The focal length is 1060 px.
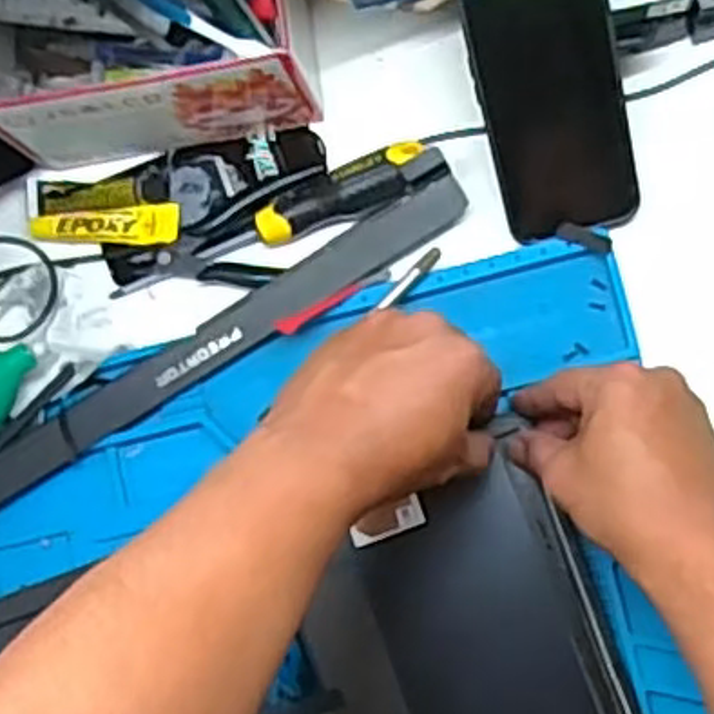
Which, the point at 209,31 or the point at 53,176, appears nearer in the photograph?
the point at 209,31

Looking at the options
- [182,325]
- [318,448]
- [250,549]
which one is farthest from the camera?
[182,325]

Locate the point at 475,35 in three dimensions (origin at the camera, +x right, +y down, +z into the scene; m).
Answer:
(0.062, -0.165, 0.563)

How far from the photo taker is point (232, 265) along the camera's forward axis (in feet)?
2.090

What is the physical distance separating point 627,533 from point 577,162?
0.222m

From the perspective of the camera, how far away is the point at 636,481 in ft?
1.534

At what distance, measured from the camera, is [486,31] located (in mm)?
561

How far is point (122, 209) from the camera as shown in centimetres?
65.0

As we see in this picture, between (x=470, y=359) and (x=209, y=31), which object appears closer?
(x=470, y=359)

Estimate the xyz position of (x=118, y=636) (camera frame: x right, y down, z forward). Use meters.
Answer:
(-0.078, 0.092, 0.346)

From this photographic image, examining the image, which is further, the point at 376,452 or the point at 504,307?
the point at 504,307

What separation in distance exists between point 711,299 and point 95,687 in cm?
40.8

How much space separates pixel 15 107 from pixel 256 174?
0.137 metres

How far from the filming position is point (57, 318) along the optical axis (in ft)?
2.136

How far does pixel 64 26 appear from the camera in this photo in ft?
1.973

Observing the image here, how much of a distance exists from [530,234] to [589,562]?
0.616ft

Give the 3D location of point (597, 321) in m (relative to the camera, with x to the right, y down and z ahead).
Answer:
(0.137, -0.020, 0.599)

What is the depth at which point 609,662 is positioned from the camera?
55.4cm

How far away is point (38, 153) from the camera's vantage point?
666 mm

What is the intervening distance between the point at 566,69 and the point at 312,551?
0.299 meters

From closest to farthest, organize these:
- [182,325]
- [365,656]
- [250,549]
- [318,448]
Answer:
[250,549], [318,448], [365,656], [182,325]

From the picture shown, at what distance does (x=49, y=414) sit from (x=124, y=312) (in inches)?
2.94

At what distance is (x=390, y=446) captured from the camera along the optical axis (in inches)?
18.56
